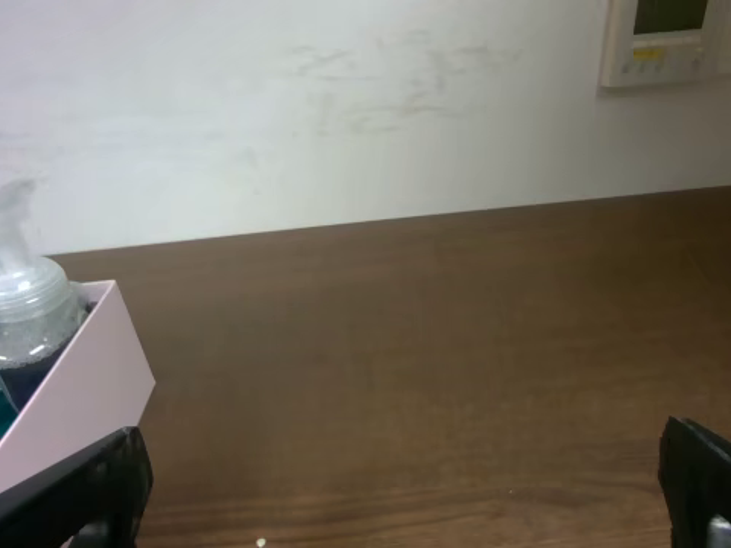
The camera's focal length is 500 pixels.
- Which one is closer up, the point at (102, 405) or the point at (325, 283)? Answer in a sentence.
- The point at (102, 405) is the nearer one.
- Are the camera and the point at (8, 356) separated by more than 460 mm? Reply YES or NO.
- NO
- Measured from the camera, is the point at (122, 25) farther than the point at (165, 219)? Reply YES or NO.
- NO
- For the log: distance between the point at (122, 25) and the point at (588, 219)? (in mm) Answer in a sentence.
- It's about 550 mm.
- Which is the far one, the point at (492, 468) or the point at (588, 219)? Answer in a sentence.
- I think the point at (588, 219).
